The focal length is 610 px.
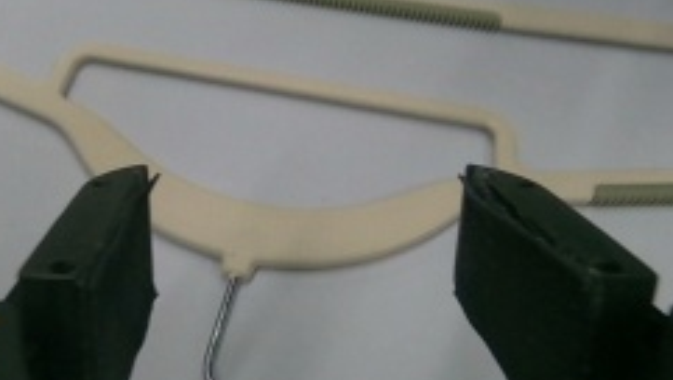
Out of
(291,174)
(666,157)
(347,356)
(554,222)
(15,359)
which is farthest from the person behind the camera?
(666,157)

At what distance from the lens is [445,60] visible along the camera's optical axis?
0.224 meters

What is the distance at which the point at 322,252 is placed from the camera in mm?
171

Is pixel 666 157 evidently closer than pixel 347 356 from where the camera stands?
No

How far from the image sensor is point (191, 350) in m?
0.153

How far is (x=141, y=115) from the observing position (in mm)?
192

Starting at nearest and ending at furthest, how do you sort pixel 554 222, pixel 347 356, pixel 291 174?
1. pixel 554 222
2. pixel 347 356
3. pixel 291 174

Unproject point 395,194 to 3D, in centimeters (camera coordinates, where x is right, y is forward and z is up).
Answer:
(1.7, 18.9, -0.1)

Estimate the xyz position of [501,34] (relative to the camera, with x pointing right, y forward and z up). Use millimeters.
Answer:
(60, 235, 58)

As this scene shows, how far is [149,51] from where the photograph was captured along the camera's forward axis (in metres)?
0.207

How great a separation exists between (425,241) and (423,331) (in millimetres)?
27

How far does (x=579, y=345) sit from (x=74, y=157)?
152 millimetres

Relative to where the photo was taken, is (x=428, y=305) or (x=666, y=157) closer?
(x=428, y=305)

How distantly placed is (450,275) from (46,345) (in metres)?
0.128

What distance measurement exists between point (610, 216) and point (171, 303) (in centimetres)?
13.3

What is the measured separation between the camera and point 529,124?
8.37 inches

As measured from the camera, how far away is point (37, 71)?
196 millimetres

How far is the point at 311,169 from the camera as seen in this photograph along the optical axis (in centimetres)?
19.0

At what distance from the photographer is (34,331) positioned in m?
0.067

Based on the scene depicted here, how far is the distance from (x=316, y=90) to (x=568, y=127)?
3.31 inches

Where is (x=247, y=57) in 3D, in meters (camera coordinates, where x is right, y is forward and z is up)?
(-0.032, 0.213, 0.047)

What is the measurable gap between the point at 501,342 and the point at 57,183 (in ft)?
0.448
